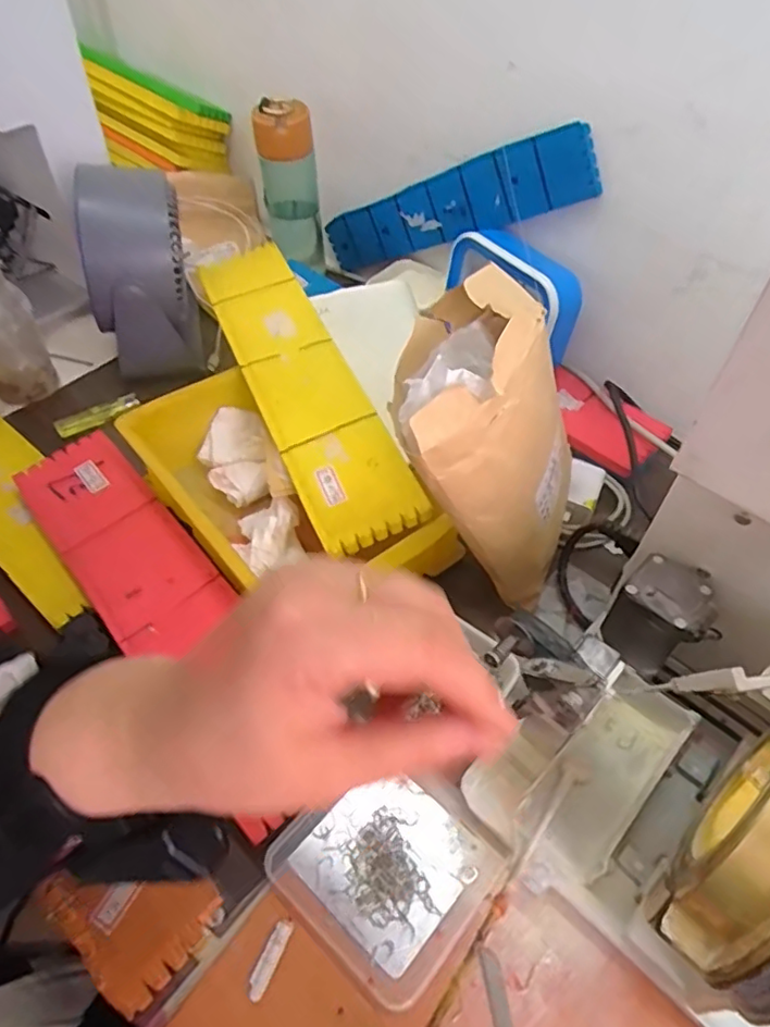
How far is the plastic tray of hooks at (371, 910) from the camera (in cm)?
36.4
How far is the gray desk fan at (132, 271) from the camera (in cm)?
61.8
